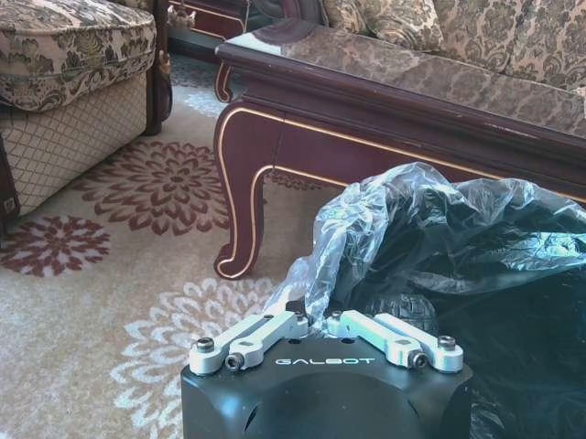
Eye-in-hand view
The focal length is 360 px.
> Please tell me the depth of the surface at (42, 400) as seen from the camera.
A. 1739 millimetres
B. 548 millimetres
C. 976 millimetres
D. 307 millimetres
B.
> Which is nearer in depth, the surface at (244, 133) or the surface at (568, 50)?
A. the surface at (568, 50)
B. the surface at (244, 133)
B.
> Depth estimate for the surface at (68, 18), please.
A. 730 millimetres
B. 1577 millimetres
A.
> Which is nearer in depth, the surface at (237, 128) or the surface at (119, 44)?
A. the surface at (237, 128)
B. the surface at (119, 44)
A.
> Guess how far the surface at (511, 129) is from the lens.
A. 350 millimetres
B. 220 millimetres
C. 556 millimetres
C.
